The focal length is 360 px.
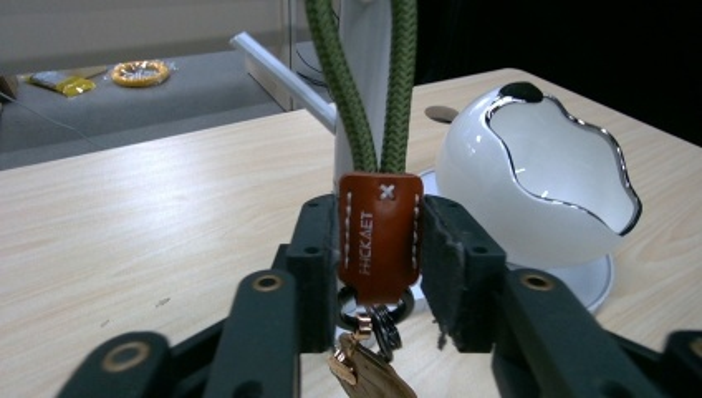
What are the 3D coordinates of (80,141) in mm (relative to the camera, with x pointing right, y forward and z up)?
(-1088, 1431, 231)

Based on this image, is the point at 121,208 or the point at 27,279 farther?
the point at 121,208

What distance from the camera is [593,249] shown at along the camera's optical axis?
0.210 metres

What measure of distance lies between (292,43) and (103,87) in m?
1.010

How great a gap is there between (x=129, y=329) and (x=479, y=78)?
1.852 ft

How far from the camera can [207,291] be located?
0.240 metres

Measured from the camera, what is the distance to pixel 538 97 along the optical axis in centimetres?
23.2

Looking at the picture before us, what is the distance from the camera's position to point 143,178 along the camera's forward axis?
12.67 inches

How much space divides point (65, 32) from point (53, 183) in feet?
3.829

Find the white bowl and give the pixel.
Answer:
(537, 188)

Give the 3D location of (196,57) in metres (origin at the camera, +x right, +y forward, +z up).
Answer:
(-0.937, 2.162, 0.859)

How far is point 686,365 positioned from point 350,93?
84mm

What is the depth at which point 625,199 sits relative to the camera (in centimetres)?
24.2

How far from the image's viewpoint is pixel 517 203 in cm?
20.2

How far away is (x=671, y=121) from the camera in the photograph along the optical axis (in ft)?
2.688

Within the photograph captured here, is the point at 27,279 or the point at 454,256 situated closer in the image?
the point at 454,256

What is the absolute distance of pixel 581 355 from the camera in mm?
51
